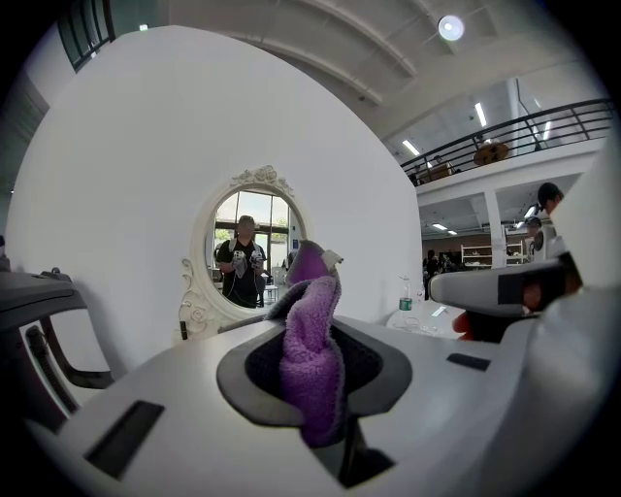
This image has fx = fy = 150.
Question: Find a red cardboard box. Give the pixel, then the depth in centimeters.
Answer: not in the image

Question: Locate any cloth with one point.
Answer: (310,358)

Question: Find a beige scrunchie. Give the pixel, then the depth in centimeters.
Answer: not in this picture

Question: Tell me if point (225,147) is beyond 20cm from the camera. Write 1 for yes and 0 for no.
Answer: 1

